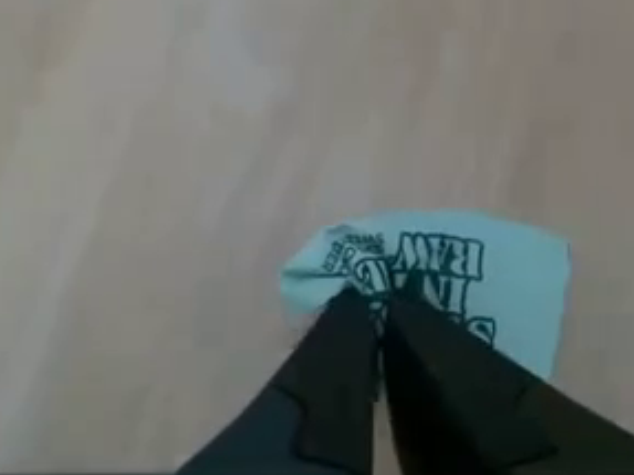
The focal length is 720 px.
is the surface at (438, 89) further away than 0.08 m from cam yes
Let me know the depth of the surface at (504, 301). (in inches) 4.9 in
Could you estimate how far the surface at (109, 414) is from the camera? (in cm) 12.6 cm
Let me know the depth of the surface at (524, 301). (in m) 0.124 m
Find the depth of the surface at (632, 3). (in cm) 14.5 cm
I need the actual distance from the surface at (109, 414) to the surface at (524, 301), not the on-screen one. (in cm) 7.4 cm
